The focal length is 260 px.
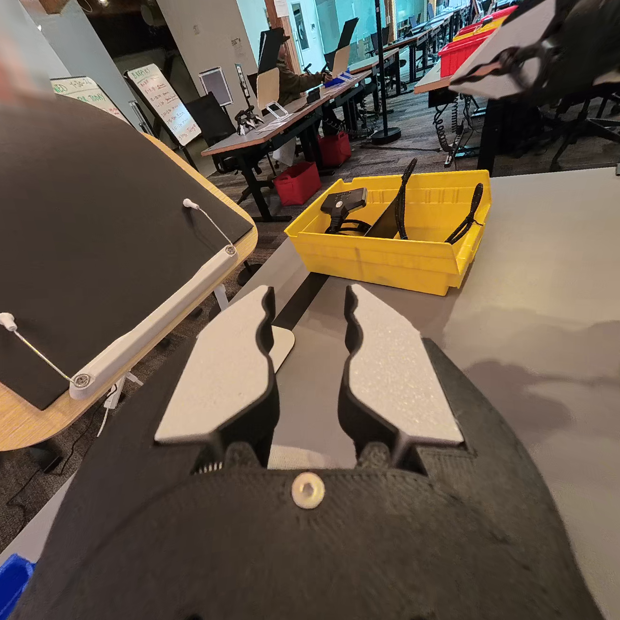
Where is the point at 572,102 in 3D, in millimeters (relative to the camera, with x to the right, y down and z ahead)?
(1683, -1331, 1668)

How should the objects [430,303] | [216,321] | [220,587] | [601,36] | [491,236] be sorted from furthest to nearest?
[491,236]
[430,303]
[601,36]
[216,321]
[220,587]

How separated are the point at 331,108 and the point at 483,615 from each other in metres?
3.666

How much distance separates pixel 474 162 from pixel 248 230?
8.872ft

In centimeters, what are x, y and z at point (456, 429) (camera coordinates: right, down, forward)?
(3.6, 2.9, 6.3)

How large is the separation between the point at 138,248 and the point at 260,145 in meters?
2.367

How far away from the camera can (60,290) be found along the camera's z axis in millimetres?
249

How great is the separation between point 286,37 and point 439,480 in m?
3.346

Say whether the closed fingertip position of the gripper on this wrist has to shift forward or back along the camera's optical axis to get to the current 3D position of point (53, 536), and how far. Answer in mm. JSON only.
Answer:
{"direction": "back", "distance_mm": 96}

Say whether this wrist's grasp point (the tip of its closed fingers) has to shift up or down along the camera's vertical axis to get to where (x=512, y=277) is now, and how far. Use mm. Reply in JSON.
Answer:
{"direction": "up", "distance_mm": 38}

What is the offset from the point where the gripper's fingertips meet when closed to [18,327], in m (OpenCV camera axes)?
(-0.255, 0.026, 0.085)

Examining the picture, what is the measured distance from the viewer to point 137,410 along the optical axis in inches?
2.66

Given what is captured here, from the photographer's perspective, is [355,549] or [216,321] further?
[216,321]

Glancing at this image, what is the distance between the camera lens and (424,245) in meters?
0.337

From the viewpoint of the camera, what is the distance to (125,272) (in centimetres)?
27.5

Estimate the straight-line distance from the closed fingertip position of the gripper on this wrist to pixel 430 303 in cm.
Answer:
31.4

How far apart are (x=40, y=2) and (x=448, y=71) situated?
7.538 m

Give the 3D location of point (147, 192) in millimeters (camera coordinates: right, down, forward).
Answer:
(-200, -144, 319)

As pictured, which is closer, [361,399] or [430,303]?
[361,399]

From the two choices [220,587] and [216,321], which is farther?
[216,321]

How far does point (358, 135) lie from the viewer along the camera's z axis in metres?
3.611

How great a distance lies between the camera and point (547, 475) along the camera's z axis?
228 mm

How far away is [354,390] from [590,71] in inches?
13.99

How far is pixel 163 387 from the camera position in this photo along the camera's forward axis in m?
0.074

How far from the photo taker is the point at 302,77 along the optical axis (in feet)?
9.011

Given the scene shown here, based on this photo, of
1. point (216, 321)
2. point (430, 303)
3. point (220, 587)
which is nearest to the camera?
point (220, 587)

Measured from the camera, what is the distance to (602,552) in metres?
0.191
